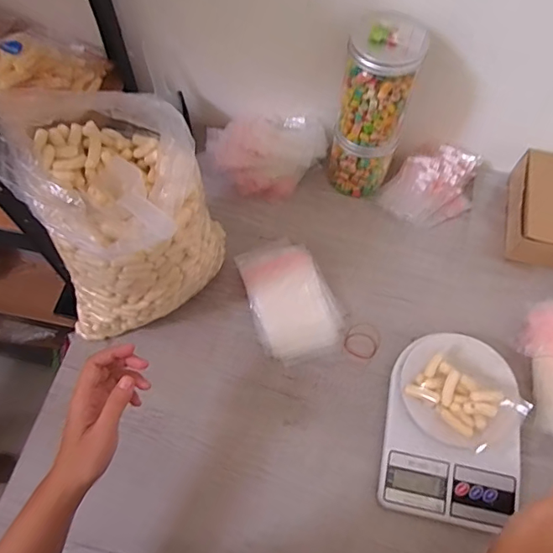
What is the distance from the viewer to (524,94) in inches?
28.72

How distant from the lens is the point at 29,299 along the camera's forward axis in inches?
42.45

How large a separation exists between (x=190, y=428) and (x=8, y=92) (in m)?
0.490

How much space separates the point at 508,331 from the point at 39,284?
963 millimetres

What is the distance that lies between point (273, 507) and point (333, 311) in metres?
0.258

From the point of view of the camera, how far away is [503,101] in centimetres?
73.9

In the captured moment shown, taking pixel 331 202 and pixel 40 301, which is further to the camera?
pixel 40 301

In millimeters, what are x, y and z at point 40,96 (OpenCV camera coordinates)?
(-324, -246, 649)

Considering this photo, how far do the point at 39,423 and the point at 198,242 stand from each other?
316 millimetres

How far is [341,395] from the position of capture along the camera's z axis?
1.973ft

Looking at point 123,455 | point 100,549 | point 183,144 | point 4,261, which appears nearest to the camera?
point 183,144

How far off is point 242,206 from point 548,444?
520mm

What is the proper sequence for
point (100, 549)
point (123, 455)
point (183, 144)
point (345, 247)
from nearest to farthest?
1. point (183, 144)
2. point (100, 549)
3. point (123, 455)
4. point (345, 247)

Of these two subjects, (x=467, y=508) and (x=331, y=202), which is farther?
(x=331, y=202)

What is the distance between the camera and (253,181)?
73.9cm

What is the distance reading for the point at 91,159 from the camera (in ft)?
1.714

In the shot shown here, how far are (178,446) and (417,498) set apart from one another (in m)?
0.288

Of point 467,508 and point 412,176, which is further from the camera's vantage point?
point 412,176

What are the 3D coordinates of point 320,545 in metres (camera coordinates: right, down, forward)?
(0.051, 0.306, 0.522)

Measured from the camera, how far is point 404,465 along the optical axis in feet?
1.779

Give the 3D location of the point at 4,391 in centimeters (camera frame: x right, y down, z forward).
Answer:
(-88.3, 37.4, 148.7)

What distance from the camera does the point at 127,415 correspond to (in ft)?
1.875

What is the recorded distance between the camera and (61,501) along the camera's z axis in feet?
1.244
